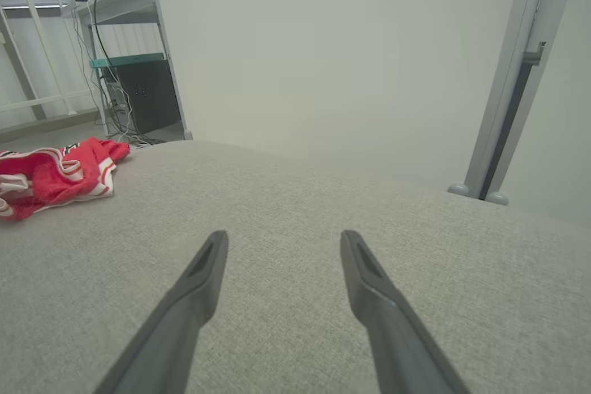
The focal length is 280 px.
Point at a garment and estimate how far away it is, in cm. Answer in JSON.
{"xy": [18, 183], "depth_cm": 28.2}
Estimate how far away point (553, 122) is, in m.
0.454
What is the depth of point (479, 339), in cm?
14.2
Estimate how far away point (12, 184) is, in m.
0.275
